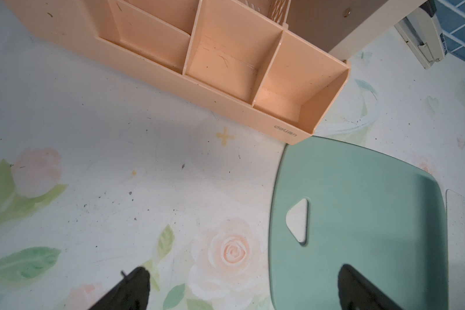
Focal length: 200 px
Q: Sideways and up-down adjustment to point the claw at the peach file organizer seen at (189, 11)? [cm] Use a full sentence.
A: Pointing the fingers straight at the peach file organizer calls for a shift of 5.6 cm to the left and 11.9 cm up.
Q: Along the gripper's axis, how far is the pale green cutting board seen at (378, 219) ahead of the jaws? [cm] Use a full sentence.
A: The along-axis distance from the fingertips to the pale green cutting board works out to 17.1 cm.
Q: How far must the arm move sideways so the gripper is aligned with the pale green cutting board? [cm] Use a full sentence.
A: Laterally, the pale green cutting board lies away from the gripper tips by 21.2 cm to the right.
Q: 10 cm forward along the gripper axis — would that still leave it short of the peach file organizer? Write 1 for yes and 0 for no.
A: 1
